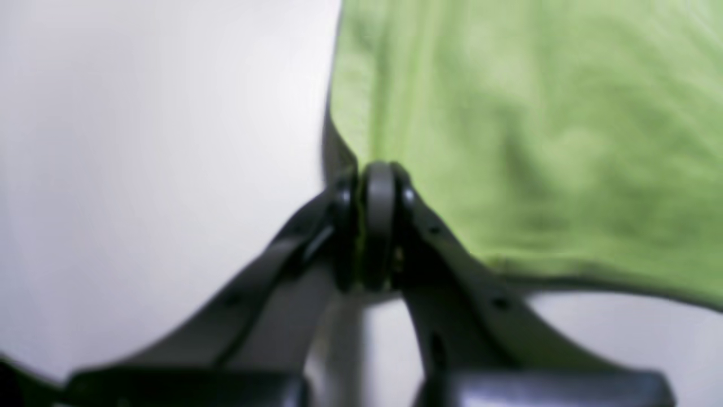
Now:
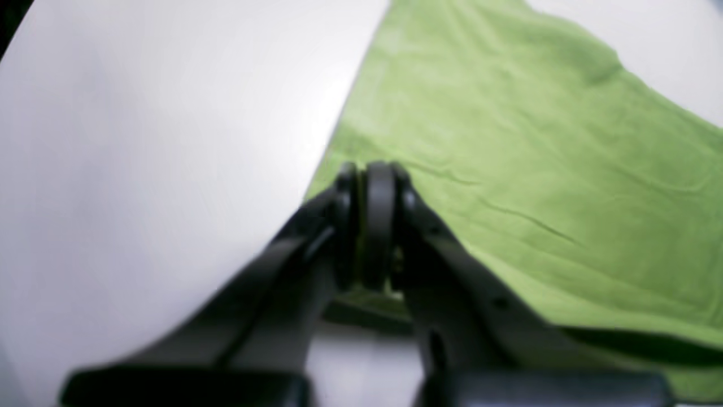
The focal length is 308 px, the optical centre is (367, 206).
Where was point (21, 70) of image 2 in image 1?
out of view
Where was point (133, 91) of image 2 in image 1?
out of view
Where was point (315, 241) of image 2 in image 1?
on the gripper
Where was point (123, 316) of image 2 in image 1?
out of view
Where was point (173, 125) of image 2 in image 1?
out of view
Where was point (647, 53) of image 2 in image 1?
out of view
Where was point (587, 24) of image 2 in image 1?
out of view
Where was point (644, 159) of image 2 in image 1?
out of view
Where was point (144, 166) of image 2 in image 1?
out of view
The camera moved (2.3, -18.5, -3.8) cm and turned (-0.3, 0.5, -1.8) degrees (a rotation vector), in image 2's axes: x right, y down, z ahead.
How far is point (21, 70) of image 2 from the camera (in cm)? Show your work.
In image 1: out of view, so can't triangulate
Estimated depth ~ 18.1 cm
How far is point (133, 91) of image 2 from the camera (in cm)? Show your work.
In image 1: out of view, so can't triangulate
Estimated depth ~ 19.1 cm
